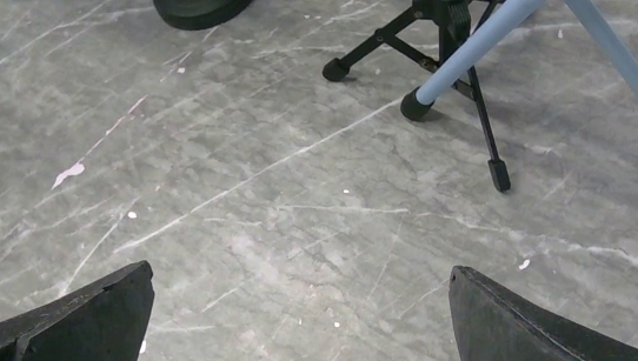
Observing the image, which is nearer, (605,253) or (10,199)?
(605,253)

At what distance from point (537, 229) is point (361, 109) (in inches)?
6.15

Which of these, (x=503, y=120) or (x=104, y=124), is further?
(x=104, y=124)

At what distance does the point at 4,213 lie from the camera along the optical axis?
437mm

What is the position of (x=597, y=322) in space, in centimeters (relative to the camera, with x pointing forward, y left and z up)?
(29.3, -16.3, -8.3)

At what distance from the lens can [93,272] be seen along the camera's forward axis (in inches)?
15.28

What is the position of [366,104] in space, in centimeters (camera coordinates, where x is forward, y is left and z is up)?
(40.3, -3.7, 5.9)

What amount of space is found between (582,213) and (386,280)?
13.2 centimetres

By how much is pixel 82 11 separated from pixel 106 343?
51.5 centimetres

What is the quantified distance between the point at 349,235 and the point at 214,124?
0.156 meters

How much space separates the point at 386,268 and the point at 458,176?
0.271ft

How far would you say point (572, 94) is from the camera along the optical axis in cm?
36.7

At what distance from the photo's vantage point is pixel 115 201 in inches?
16.31

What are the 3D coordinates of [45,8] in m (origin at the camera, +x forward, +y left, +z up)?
(0.559, 0.295, 0.185)

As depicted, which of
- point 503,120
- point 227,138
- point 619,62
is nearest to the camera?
point 619,62

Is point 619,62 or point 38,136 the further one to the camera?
point 38,136

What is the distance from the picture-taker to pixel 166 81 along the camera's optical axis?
0.464 metres

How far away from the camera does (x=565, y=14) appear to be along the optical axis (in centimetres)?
40.0

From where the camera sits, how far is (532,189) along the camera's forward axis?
1.116 ft

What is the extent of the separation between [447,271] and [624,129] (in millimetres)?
155

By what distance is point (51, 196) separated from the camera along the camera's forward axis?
1.421 ft

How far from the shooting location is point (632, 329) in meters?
0.287

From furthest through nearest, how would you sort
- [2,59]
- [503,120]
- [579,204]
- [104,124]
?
[2,59]
[104,124]
[503,120]
[579,204]
